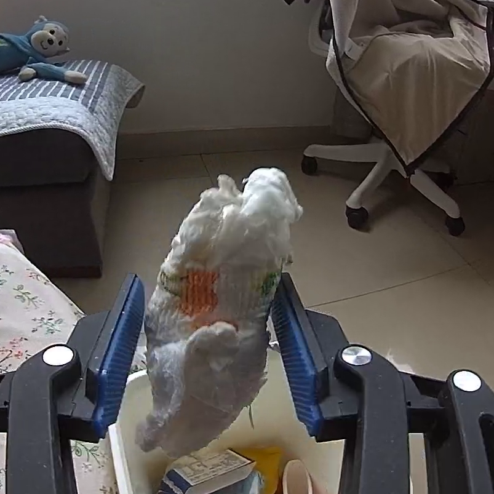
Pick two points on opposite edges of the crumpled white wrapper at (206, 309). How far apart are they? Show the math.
Physical size ≈ 3.4 cm
Opposite edges: (150, 296), (267, 323)
Apparent size = sqrt((267 - 150)^2 + (323 - 296)^2) = 120 px
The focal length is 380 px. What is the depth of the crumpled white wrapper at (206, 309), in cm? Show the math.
Depth = focal length * physical size / apparent size = 380 * 3.4 / 120 = 10.8 cm
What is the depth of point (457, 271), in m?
0.811
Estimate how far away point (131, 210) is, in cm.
102.7
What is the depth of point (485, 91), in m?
0.683
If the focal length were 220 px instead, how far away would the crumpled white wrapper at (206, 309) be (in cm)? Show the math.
Depth = focal length * physical size / apparent size = 220 * 3.4 / 120 = 6.2 cm
